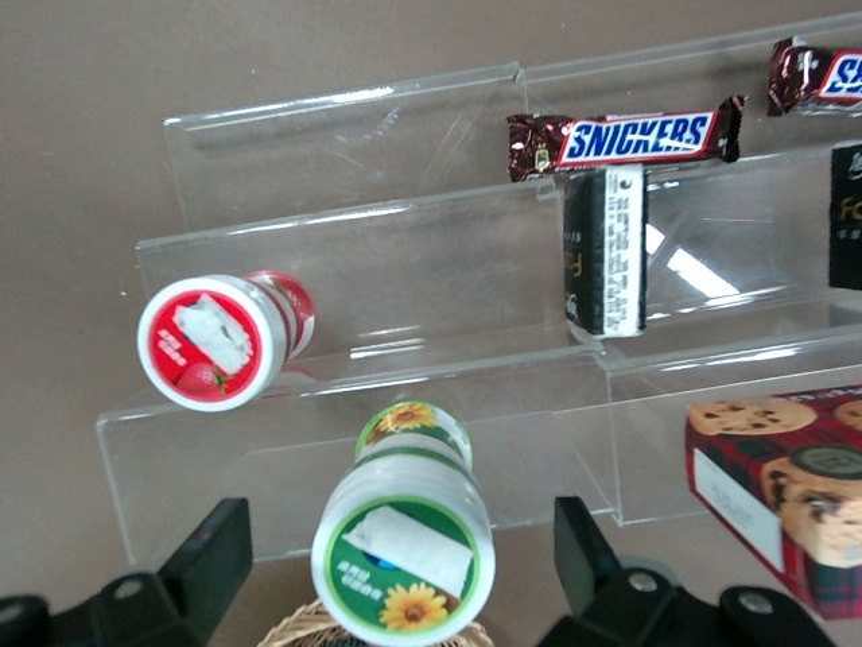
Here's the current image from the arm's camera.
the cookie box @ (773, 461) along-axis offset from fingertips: 2.5 cm
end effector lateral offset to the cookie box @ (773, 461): right by 12.7 cm
